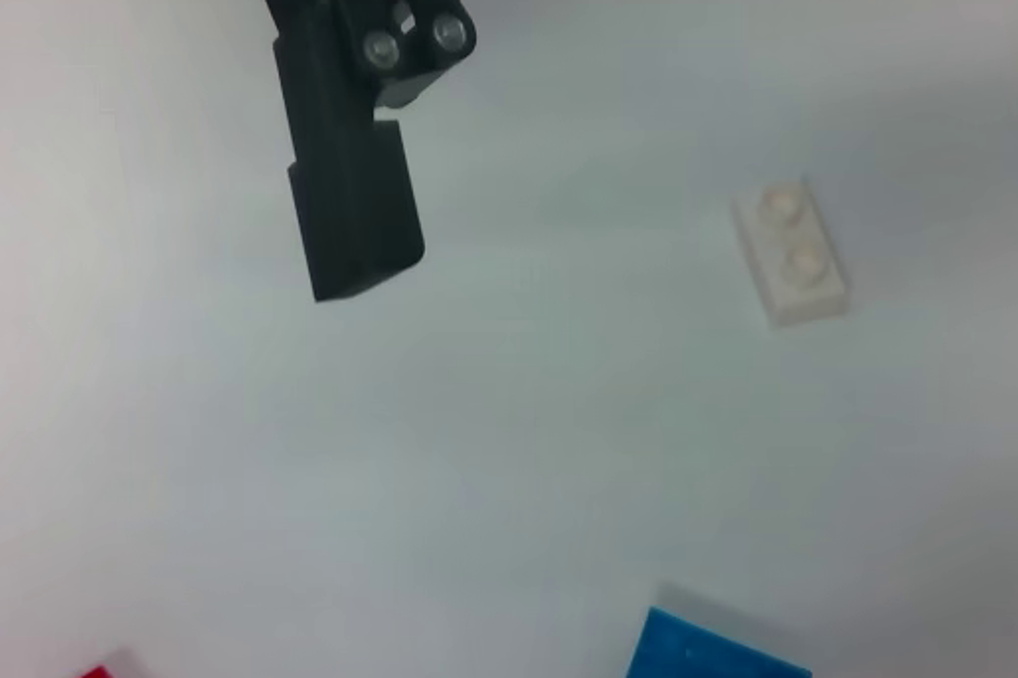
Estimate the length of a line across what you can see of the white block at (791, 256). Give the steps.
Actual size ≈ 1.8 cm
Edges: (752, 271), (828, 242)
Size in pixels = sqrt((828 - 752)^2 + (271 - 242)^2) = 81 px
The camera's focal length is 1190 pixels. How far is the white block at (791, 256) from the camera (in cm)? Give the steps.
Depth = focal length * actual size / size in pixels = 1190 * 1.8 / 81 = 26.4 cm
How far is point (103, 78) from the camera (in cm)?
30.8
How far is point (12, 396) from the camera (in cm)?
26.8
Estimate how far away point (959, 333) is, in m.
0.264
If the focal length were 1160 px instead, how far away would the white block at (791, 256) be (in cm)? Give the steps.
Depth = focal length * actual size / size in pixels = 1160 * 1.8 / 81 = 25.8 cm
